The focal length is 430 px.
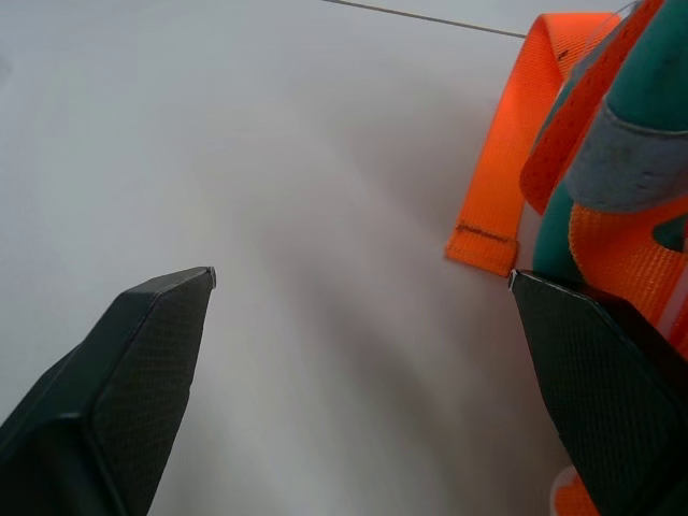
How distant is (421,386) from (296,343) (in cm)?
4.3

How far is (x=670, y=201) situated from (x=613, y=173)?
0.039ft

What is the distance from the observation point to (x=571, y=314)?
7.6cm

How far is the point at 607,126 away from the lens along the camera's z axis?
0.065m

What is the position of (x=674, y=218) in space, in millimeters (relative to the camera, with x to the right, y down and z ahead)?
(63, -7, 78)

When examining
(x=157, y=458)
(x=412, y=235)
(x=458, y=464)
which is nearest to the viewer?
(x=157, y=458)

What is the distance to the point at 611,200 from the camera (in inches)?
2.84

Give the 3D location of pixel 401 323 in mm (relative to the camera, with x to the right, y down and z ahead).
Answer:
(22, 22, 145)

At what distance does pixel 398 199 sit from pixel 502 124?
0.056m

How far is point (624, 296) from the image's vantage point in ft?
0.275

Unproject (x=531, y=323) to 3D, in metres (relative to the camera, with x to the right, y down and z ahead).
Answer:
(0.042, 0.014, 0.092)

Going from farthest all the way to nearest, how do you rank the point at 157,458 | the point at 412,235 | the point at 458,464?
the point at 412,235 → the point at 458,464 → the point at 157,458

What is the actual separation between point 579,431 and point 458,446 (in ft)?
0.175

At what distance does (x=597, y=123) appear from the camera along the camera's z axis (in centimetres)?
6.8

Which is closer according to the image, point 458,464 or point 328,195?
point 458,464

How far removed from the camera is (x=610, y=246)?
0.081m

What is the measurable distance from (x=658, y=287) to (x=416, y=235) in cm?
9.2

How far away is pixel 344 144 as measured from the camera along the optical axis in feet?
0.653

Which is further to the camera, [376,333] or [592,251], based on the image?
[376,333]

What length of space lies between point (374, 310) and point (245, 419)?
55 mm

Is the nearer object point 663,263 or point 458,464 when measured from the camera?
point 663,263

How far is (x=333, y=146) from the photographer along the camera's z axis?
19.9cm

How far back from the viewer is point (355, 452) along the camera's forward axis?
0.121m
